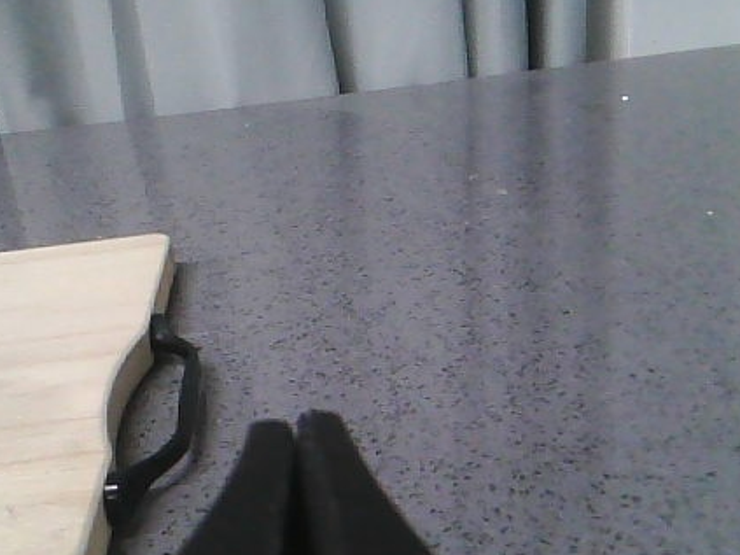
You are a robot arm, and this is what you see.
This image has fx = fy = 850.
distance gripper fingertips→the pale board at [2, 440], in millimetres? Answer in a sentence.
The distance separating the pale board at [2, 440] from the fingertips is 182 millimeters.
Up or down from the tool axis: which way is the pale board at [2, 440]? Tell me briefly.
Go down.
